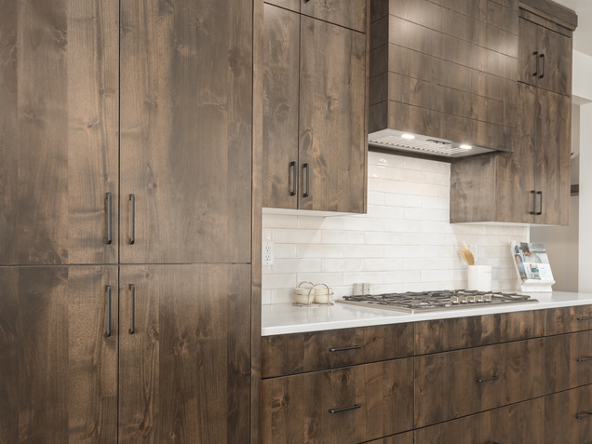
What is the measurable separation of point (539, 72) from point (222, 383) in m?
2.88

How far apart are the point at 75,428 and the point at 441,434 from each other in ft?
5.39

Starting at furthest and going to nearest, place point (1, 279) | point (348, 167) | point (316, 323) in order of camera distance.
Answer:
point (348, 167) → point (316, 323) → point (1, 279)

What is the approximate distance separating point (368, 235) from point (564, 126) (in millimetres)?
1659

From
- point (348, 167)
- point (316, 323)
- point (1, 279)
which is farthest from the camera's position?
point (348, 167)

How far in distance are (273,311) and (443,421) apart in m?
0.95

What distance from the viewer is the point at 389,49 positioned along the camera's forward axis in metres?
2.56

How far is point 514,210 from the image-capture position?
3.25 m

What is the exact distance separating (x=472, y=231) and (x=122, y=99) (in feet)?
8.66

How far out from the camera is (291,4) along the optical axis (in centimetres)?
237

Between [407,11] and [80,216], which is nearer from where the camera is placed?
[80,216]

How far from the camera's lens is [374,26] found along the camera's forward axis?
264 centimetres

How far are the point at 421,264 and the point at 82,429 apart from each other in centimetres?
229

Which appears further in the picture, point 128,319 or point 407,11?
point 407,11

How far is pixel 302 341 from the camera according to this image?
197cm

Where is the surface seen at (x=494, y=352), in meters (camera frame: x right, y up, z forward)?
(1.01, -0.67, 2.59)

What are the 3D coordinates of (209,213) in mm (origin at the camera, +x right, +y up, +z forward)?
(-294, 26, 1751)

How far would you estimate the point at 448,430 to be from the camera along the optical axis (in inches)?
93.7

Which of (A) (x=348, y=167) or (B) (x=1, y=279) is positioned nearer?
(B) (x=1, y=279)

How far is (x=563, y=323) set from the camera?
9.65ft

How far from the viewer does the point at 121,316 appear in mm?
1570

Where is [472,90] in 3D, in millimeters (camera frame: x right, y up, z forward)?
(973, 719, 2896)

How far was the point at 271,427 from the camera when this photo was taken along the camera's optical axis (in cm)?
187
